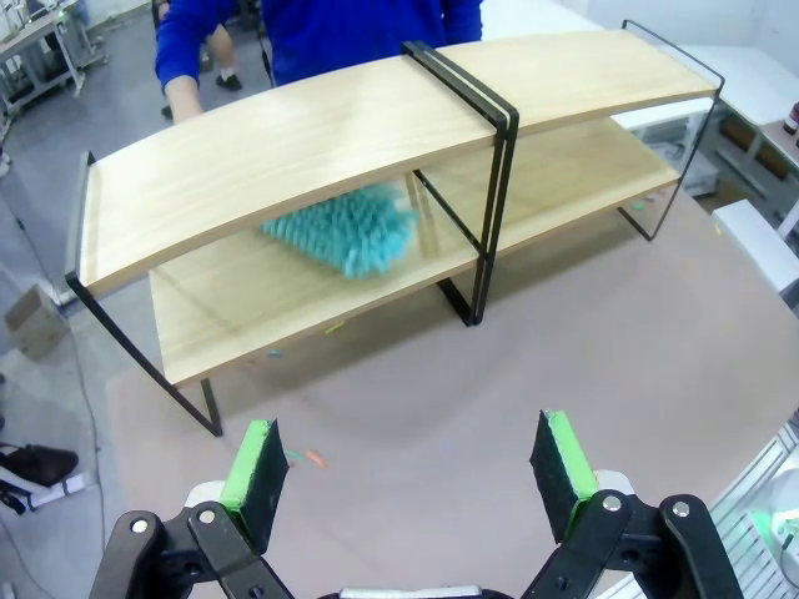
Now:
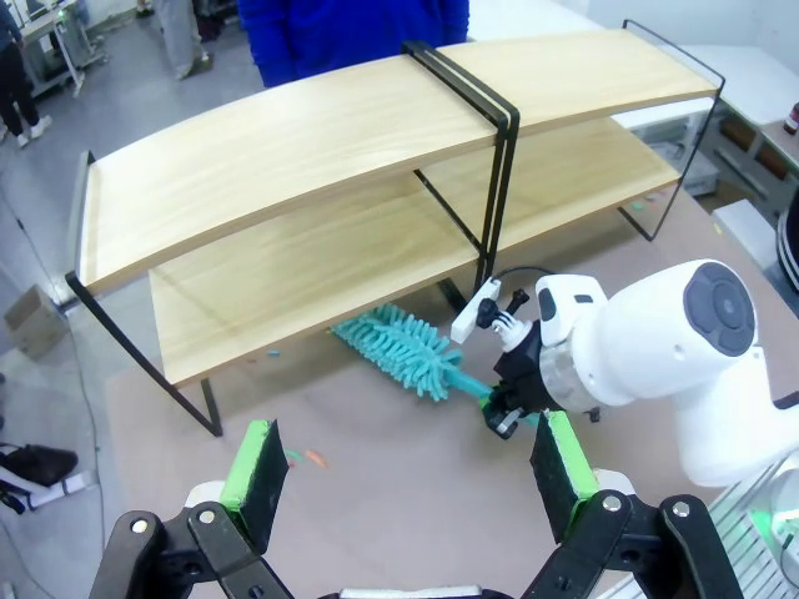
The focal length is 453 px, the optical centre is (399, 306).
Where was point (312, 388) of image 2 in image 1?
[312, 388]
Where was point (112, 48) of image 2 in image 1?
[113, 48]
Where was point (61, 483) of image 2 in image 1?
[62, 483]
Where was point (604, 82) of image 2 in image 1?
[604, 83]
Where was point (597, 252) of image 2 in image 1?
[596, 253]
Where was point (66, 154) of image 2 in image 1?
[67, 154]
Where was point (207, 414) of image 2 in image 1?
[208, 415]
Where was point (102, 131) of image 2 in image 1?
[103, 132]
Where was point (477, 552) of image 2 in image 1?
[477, 551]
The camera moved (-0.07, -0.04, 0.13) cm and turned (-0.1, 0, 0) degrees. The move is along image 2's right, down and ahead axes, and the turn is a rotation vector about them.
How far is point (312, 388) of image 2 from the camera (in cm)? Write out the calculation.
Match in image 1: (312, 388)
Lens distortion: small
Corrected for the turn = (312, 388) rotated by (0.1, 0, 0) degrees = (312, 387)
Parallax in y = 387 - 388 = -1 px, too small to triangulate
Depth by eye ≈ 62.9 cm
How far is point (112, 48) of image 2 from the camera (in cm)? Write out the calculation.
Match in image 1: (113, 48)
Lens distortion: too large to triangulate
Depth by eye ≈ 337.5 cm
